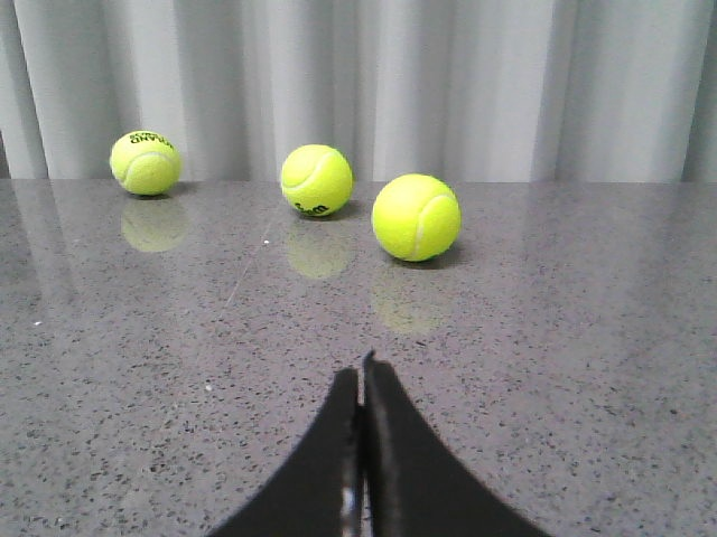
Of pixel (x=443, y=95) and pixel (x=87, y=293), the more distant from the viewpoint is pixel (x=443, y=95).
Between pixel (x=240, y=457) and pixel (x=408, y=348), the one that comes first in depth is pixel (x=240, y=457).
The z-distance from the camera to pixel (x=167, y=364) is 30 cm.
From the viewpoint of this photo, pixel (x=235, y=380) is 28 cm away.
